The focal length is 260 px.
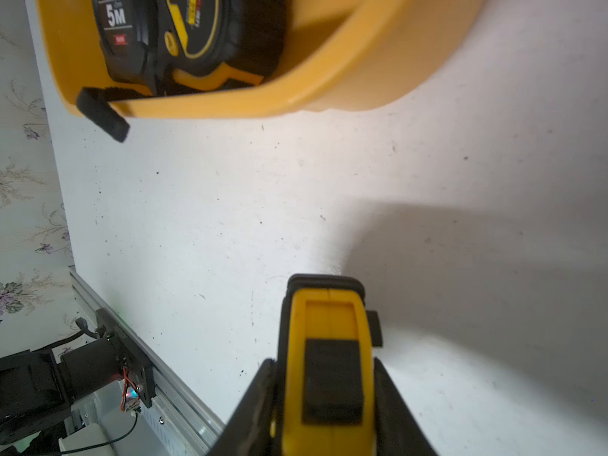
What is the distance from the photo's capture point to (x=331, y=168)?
12.4 cm

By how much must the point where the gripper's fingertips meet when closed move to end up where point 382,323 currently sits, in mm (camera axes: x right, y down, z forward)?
(32, -8, 24)

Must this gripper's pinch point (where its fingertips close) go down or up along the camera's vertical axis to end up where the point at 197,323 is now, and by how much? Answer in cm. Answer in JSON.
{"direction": "down", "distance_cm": 3.4}

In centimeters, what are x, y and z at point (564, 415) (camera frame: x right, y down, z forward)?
(9.0, 6.0, 8.4)

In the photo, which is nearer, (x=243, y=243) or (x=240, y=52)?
(x=240, y=52)

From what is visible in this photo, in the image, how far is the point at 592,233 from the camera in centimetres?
7.2

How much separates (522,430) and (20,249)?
2.526ft

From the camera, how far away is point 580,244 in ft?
0.243

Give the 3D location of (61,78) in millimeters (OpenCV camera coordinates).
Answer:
(-146, -84, 161)

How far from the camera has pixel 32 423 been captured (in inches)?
12.44

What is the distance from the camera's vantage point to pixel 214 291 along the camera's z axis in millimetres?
215

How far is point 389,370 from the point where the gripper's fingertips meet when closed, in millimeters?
45

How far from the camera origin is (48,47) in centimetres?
16.1

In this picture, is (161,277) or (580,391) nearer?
(580,391)

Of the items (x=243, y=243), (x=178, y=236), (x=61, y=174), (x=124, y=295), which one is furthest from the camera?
(x=61, y=174)

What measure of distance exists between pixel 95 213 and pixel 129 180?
0.159m

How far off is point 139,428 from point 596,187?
60.3cm

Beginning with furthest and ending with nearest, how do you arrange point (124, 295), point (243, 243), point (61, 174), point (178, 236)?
1. point (61, 174)
2. point (124, 295)
3. point (178, 236)
4. point (243, 243)

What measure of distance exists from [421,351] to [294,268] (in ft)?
0.250

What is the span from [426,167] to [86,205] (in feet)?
1.643

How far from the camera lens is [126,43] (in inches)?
5.81

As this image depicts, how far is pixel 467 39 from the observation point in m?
0.082

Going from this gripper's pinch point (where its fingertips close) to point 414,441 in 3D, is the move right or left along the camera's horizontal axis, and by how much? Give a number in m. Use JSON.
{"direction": "right", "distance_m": 0.020}

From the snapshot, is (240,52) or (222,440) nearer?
(222,440)

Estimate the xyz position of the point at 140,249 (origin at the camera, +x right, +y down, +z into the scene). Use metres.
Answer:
(-0.190, 0.024, 0.306)

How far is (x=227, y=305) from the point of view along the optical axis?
0.676 feet
